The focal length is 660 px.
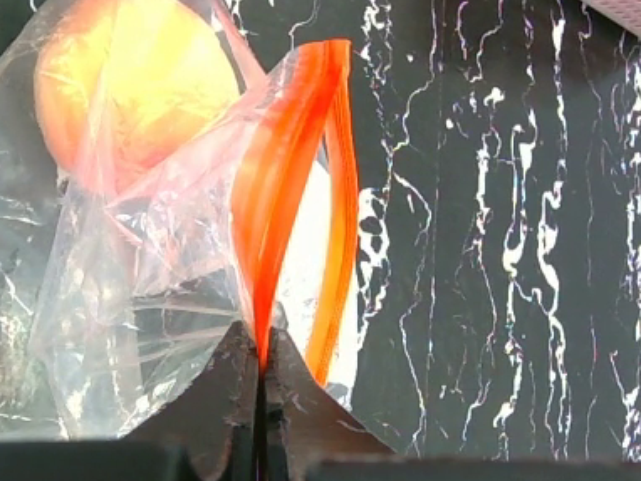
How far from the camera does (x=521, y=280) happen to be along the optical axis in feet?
1.486

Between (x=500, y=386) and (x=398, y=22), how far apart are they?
0.238 meters

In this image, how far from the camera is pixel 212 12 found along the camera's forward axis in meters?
0.312

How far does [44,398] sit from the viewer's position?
0.246 metres

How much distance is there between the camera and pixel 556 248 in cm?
48.2

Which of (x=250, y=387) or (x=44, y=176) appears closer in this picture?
(x=250, y=387)

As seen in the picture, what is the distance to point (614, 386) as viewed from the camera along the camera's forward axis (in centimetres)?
51.8

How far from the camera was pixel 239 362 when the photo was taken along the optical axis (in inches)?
4.64

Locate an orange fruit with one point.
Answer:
[130,72]

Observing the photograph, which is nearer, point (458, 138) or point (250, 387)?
point (250, 387)

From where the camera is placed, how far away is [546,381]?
0.462m

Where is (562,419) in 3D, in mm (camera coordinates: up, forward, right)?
(-128, 471, 171)

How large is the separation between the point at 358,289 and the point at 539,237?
175 mm

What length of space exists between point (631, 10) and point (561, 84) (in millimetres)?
80

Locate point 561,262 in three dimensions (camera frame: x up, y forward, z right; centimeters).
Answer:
(-1.6, 48.5, 17.4)

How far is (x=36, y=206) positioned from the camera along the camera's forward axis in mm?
252

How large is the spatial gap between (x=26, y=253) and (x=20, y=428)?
0.221 ft

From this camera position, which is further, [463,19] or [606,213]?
[606,213]
